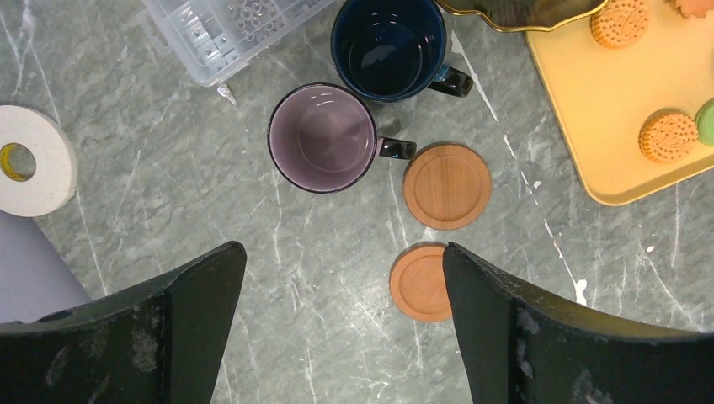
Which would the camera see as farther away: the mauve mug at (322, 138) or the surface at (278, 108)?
The mauve mug at (322, 138)

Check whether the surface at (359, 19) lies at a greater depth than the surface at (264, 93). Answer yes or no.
No

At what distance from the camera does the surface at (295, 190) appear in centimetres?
About 39.2 centimetres

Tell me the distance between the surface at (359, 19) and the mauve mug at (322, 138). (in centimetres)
About 11.7 centimetres

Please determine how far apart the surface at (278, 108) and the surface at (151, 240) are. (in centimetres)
About 24.1 centimetres

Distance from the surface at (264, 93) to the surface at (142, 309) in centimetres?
About 32.7 centimetres

